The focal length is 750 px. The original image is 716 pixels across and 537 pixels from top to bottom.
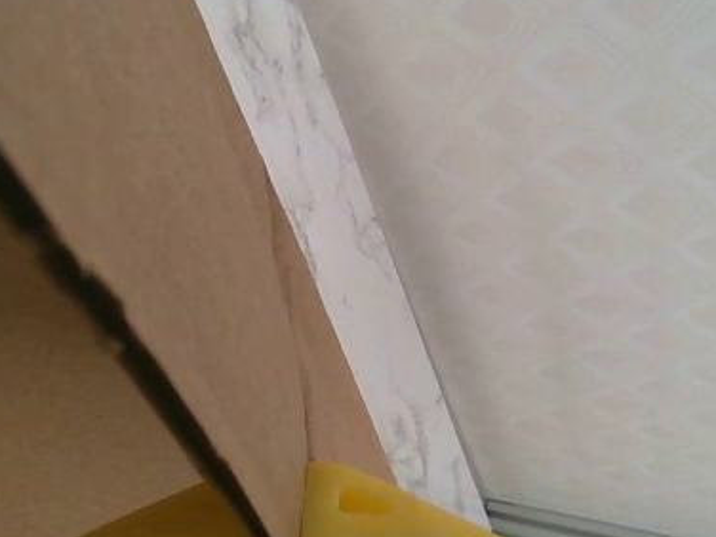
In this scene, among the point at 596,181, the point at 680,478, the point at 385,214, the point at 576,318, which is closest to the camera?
the point at 596,181

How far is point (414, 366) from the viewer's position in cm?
55.3

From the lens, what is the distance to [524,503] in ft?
2.666

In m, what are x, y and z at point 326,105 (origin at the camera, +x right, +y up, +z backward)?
(-0.018, 0.089, -0.410)

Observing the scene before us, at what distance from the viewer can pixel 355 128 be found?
0.444 metres

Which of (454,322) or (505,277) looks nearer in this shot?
(505,277)

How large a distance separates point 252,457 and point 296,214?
328 mm

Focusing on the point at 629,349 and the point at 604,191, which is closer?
the point at 604,191

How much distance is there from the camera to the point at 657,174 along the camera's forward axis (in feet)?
1.342

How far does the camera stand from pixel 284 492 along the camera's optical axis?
2.85 inches

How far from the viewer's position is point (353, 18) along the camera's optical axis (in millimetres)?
394

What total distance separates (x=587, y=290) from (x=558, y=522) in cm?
38.8

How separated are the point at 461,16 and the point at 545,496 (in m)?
0.559

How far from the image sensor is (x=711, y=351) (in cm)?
50.8

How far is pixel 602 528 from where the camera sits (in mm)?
777

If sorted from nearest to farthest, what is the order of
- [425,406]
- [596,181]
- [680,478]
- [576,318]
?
[596,181] → [576,318] → [425,406] → [680,478]

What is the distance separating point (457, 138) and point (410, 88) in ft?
0.137

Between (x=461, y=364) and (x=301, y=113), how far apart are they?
31.7 centimetres

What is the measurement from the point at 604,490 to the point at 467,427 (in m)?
0.142

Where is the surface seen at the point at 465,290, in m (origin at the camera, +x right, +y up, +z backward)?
(0.077, -0.016, -0.551)

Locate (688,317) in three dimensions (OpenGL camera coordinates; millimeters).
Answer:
(208, -31, -490)

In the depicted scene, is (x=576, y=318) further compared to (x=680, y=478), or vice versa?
(x=680, y=478)

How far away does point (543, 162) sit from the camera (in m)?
0.431
